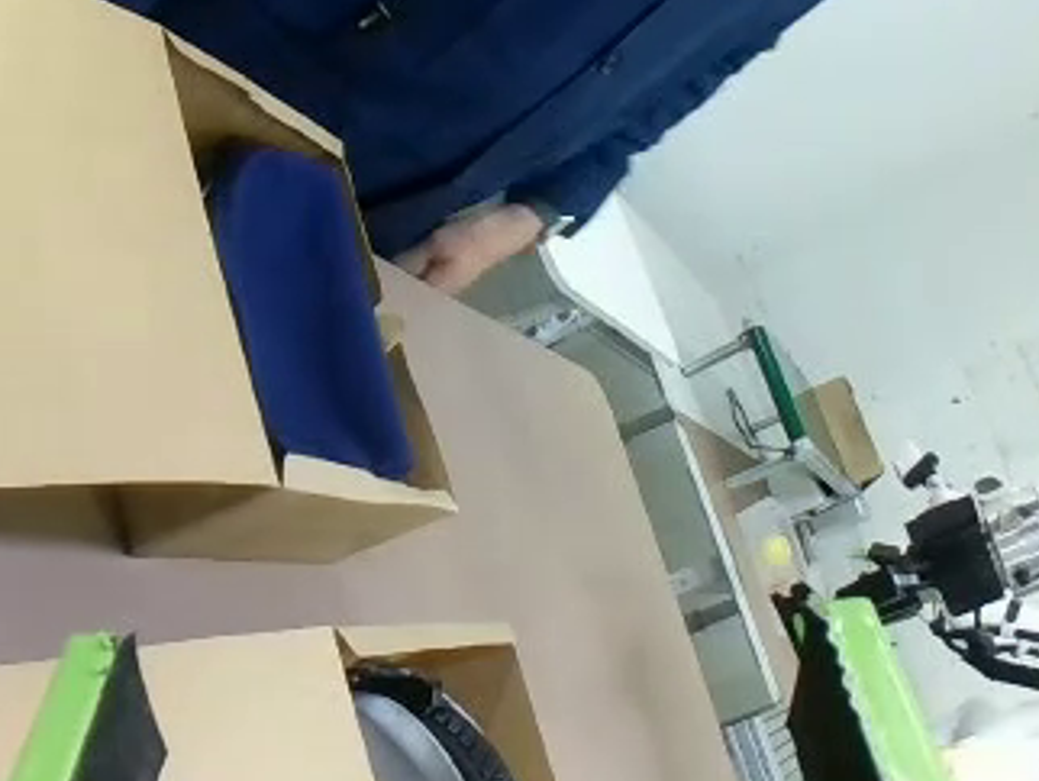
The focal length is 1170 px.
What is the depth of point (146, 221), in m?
0.479
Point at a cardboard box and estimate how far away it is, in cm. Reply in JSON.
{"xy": [1, 137], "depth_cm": 44.1}
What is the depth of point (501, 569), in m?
0.854
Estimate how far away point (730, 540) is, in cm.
206.1
